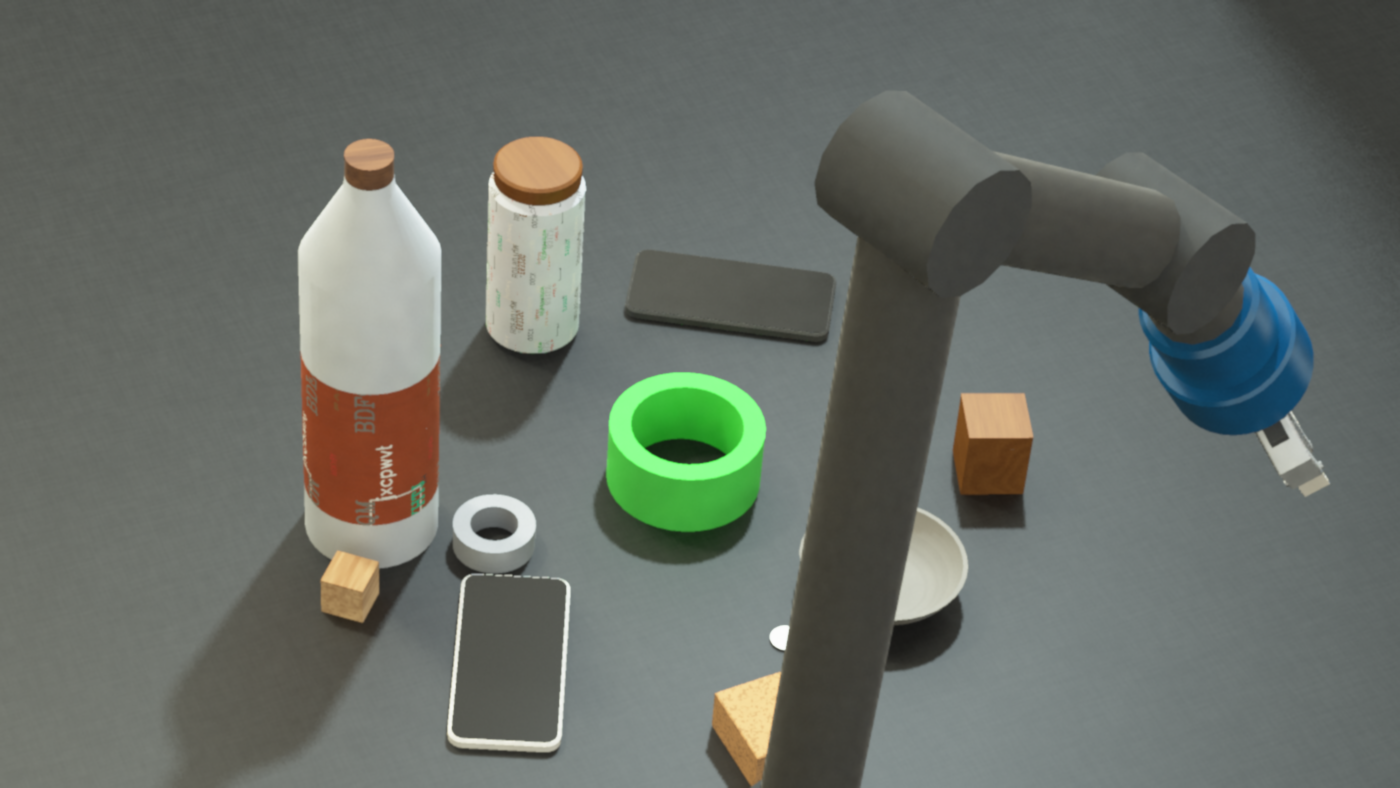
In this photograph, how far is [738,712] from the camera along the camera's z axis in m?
2.083

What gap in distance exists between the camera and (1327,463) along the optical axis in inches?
91.69

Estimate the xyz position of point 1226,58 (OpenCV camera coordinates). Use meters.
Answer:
(0.419, -0.267, 2.671)

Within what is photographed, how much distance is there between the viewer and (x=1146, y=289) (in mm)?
1682

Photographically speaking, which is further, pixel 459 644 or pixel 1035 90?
pixel 1035 90

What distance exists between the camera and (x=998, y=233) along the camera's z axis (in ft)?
4.899

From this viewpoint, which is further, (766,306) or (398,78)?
(398,78)

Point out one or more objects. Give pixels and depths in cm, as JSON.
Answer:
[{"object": "block", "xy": [350, 586], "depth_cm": 214.6}]

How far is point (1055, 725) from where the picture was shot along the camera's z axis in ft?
6.999

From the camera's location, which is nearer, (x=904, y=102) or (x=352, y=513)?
(x=904, y=102)

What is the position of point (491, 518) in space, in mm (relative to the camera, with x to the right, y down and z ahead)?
(-138, 83, 2228)

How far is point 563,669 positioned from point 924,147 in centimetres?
74.1

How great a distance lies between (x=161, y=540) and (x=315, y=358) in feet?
0.656

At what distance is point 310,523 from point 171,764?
210 millimetres

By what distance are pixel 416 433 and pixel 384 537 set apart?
3.40 inches

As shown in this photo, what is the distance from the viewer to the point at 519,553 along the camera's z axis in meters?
2.198

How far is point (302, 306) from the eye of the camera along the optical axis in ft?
6.826

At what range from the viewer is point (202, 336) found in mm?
2355
